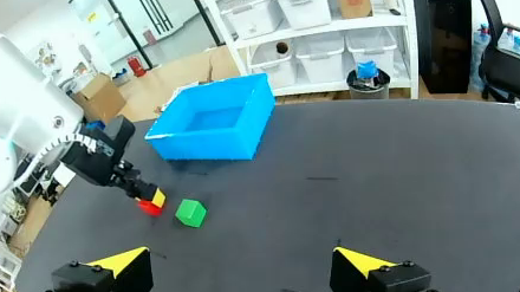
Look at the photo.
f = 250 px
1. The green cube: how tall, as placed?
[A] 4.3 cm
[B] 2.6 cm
B
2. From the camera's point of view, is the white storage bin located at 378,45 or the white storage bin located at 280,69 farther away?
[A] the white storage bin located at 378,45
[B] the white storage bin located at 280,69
B
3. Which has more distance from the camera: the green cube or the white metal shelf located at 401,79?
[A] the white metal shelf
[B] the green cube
A
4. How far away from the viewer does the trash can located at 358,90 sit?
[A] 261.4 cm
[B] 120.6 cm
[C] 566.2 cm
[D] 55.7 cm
B
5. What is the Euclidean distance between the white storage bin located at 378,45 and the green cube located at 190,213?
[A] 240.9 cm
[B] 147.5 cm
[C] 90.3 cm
B
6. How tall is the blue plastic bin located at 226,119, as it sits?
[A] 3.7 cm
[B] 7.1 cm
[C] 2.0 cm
B
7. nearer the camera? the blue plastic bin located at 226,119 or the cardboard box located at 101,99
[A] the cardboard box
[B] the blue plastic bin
B
